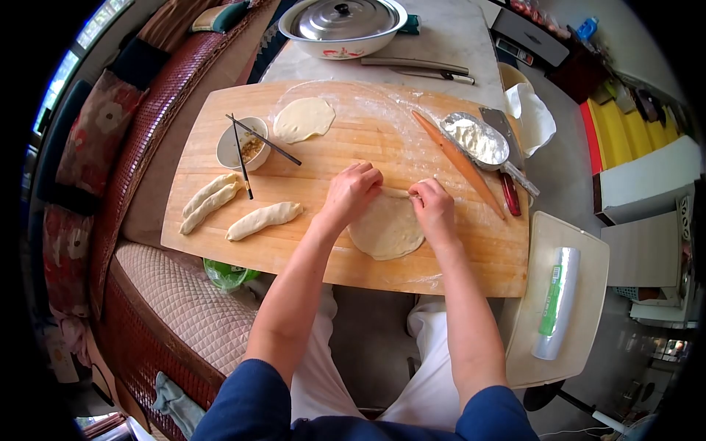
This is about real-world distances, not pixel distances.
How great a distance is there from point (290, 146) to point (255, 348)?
410 millimetres

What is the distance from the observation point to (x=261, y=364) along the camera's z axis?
0.223 meters

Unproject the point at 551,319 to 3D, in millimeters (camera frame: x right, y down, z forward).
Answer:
(472, 227, 394)

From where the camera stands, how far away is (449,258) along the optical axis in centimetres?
35.5

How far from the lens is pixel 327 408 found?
1.085 ft

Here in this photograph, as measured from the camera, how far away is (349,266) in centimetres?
43.0

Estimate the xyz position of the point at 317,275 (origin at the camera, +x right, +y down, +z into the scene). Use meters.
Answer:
(-0.077, 0.071, 0.350)

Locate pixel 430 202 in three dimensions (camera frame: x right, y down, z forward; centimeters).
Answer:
(10.6, -4.6, 36.0)

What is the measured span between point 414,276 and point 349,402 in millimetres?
310

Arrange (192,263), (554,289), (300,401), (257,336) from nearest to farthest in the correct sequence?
(257,336), (300,401), (554,289), (192,263)

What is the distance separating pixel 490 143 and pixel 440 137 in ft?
0.459

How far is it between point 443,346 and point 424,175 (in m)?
0.352

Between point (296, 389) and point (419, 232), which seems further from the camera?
point (419, 232)

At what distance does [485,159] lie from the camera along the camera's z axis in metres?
0.458

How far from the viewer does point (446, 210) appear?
36.5cm

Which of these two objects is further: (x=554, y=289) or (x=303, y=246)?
(x=554, y=289)

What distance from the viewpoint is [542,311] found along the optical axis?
1.472ft

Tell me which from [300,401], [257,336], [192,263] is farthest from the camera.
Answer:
[192,263]

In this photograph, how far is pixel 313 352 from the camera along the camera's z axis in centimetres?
36.2

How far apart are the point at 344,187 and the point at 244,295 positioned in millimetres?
605

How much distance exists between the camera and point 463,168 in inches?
17.27

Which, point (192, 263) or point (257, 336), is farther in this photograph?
point (192, 263)

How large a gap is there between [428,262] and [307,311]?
0.248 metres
